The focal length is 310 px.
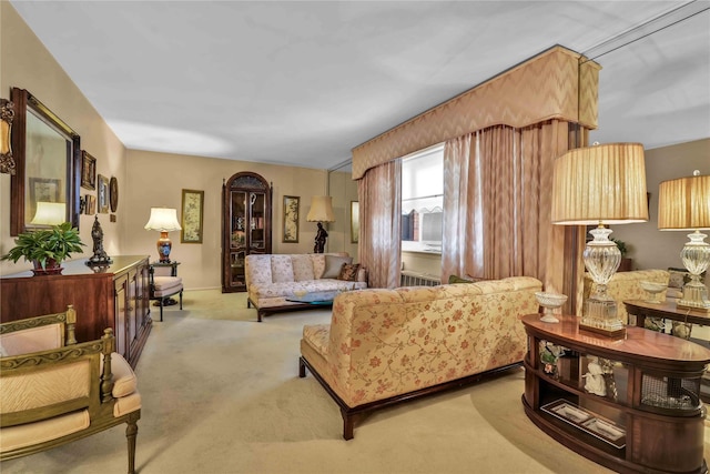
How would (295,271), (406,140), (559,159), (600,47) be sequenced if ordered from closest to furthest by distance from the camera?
1. (559,159)
2. (600,47)
3. (406,140)
4. (295,271)

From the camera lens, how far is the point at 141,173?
5.53 m

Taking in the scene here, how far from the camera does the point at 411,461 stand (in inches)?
63.0

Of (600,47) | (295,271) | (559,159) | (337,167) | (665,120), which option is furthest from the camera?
(337,167)

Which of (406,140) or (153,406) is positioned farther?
(406,140)

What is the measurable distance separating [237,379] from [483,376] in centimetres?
188

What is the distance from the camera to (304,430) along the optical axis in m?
1.85

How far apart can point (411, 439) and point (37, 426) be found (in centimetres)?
173

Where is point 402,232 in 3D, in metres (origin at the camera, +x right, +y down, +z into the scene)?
(0.77, -0.07, 5.10)

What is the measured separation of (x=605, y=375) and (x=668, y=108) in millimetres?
2661

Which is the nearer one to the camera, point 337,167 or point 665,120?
point 665,120

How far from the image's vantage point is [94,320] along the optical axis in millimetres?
1993

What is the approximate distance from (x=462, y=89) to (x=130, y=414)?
351 centimetres

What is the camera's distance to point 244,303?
5008mm

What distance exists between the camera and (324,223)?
7.14 m

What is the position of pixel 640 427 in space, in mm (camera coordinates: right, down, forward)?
(1361, 909, 1493)

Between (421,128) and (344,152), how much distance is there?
2.08 meters

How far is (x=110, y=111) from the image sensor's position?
3730mm

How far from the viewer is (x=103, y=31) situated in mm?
2240

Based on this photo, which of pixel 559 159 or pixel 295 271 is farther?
pixel 295 271

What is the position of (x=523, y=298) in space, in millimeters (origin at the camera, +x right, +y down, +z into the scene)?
(1272, 462, 2371)

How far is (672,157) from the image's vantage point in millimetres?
2146

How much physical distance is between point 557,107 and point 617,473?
2.31 m
